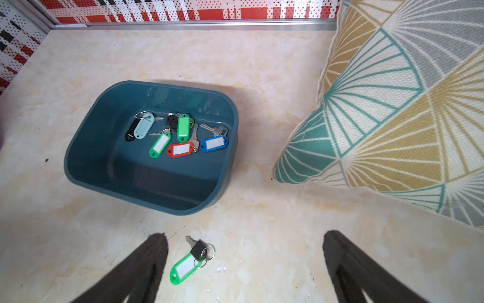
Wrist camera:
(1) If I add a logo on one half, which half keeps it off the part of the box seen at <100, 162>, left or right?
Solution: right
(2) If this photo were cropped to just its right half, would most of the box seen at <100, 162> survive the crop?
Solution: no
